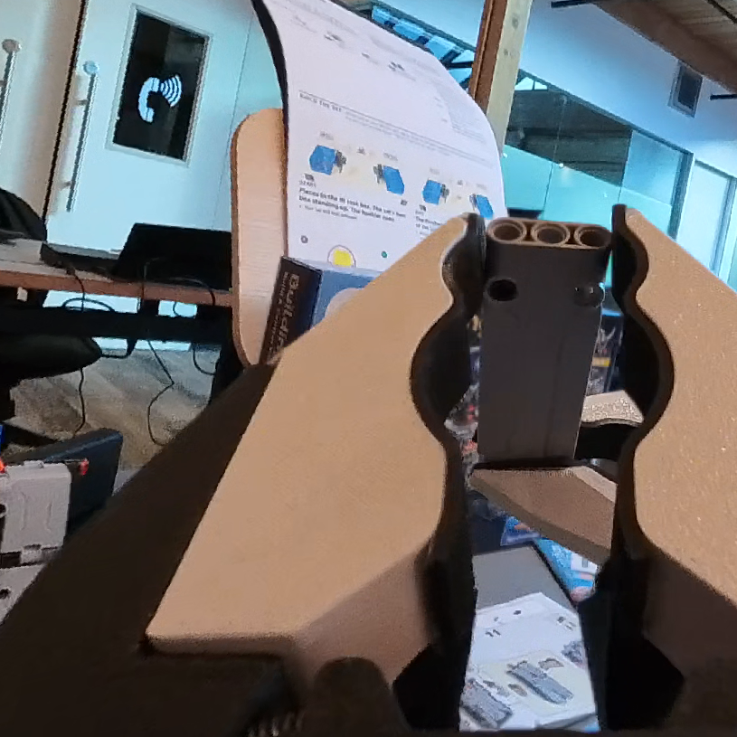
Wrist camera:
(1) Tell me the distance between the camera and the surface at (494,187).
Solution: 78.6 cm
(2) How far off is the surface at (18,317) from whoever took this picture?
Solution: 176.0 cm
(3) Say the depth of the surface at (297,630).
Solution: 7.1 cm
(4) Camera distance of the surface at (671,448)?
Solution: 7.7 cm
